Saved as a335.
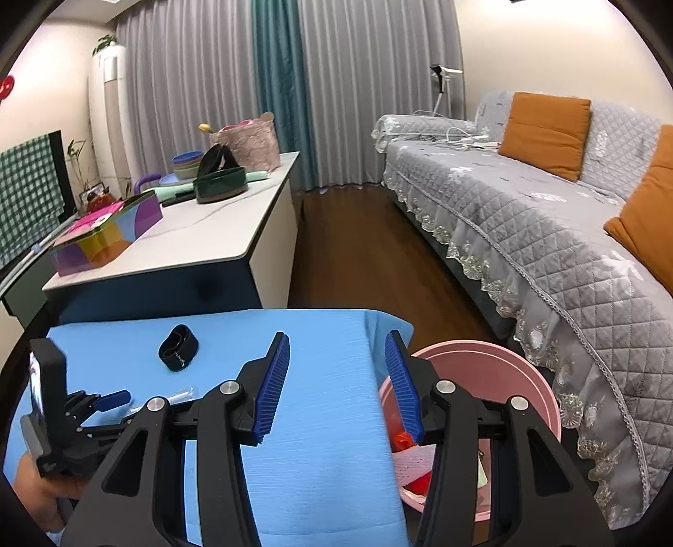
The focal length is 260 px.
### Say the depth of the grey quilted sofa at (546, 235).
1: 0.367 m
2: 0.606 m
1

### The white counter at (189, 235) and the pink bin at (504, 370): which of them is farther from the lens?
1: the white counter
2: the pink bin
1

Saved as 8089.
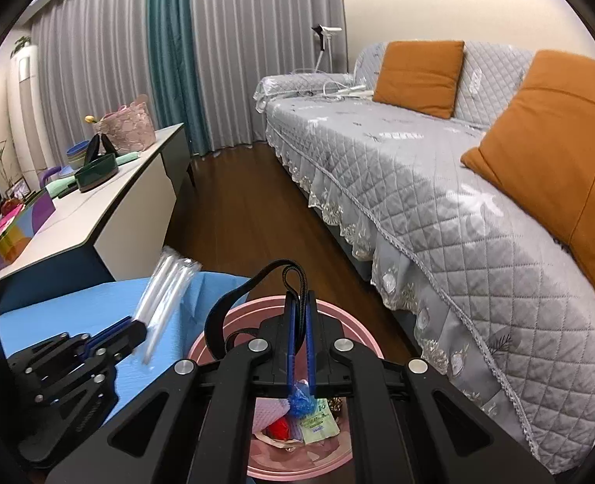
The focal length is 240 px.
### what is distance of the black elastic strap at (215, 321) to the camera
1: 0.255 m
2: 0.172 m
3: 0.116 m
3

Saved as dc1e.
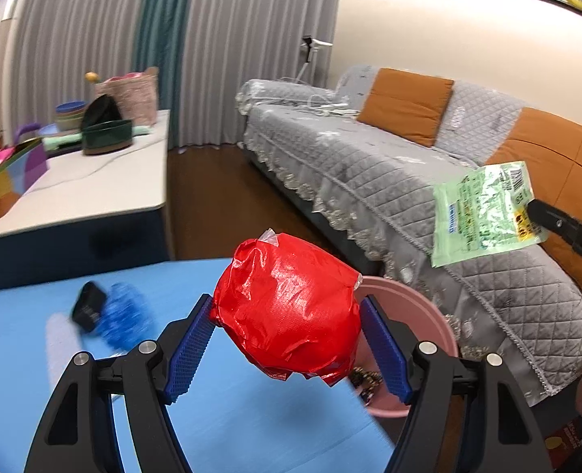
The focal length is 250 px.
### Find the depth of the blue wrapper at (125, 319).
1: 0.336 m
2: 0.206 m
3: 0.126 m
2

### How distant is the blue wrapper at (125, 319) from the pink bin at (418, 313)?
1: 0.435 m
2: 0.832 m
1

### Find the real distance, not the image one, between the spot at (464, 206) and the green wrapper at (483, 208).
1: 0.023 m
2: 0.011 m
1

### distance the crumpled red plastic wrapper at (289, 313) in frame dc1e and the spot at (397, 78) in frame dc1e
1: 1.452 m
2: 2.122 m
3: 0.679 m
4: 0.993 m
1

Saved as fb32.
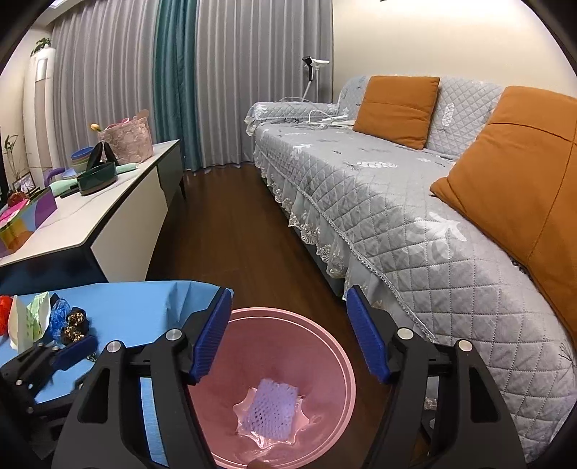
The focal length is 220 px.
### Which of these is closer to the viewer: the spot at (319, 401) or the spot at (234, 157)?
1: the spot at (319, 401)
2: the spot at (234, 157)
1

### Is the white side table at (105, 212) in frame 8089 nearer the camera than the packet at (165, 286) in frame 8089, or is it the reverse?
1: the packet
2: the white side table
1

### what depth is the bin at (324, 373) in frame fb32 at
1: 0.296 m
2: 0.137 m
1

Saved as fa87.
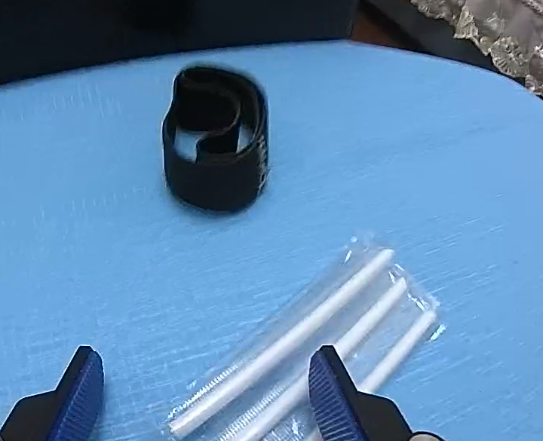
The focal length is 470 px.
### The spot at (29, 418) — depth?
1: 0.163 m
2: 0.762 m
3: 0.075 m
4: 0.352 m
3

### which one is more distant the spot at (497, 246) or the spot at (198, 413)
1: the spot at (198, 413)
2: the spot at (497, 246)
2

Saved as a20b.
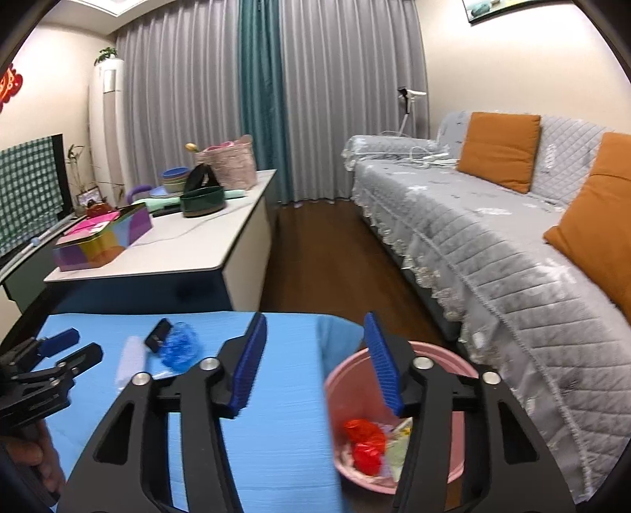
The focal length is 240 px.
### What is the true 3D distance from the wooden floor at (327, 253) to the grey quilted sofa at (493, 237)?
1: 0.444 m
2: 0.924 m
2

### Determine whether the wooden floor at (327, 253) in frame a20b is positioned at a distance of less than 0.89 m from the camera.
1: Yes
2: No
2

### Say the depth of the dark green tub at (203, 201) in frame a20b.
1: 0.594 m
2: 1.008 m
1

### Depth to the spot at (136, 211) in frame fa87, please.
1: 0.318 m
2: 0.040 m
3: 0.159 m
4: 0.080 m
3

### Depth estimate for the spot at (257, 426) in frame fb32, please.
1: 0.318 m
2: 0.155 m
1

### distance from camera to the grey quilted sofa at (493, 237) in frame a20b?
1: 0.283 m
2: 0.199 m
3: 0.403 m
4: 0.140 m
3

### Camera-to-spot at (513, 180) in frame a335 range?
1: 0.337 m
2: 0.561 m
2

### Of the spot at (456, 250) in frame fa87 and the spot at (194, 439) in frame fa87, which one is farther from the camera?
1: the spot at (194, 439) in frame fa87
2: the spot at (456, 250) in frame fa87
2

